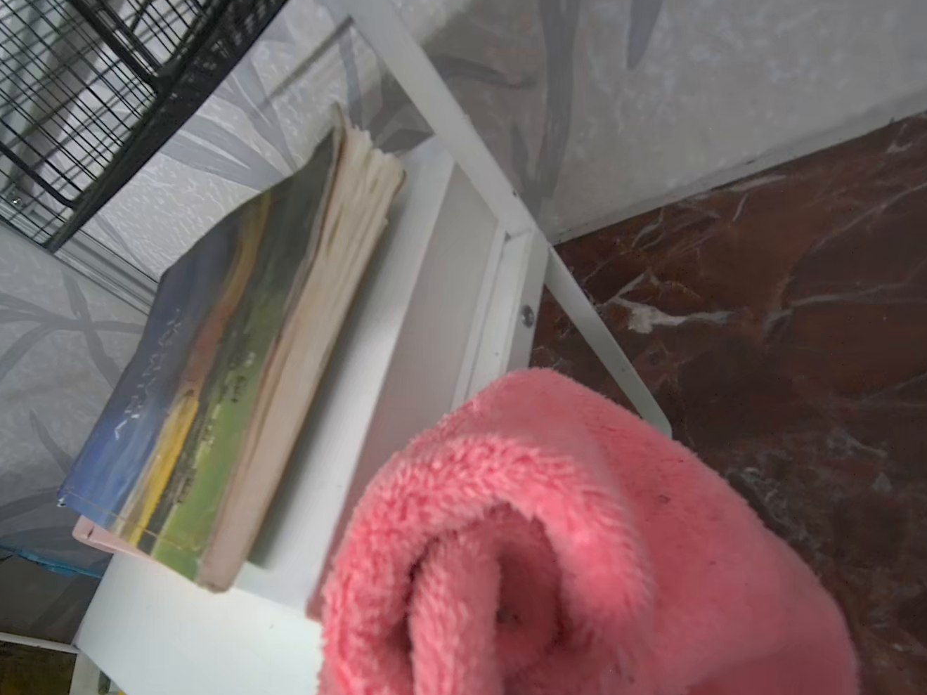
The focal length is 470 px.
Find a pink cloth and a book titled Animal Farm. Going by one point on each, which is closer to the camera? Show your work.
Pink cloth: pixel (595, 612), depth ≈ 7.8 cm
Book titled Animal Farm: pixel (183, 459), depth ≈ 16.2 cm
Compare the depths: 7.8 < 16.2
Closer: pink cloth
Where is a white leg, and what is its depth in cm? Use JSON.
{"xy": [422, 88], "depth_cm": 14.6}
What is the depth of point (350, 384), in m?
0.147
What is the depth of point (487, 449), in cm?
7.8
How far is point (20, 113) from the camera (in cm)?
51.0
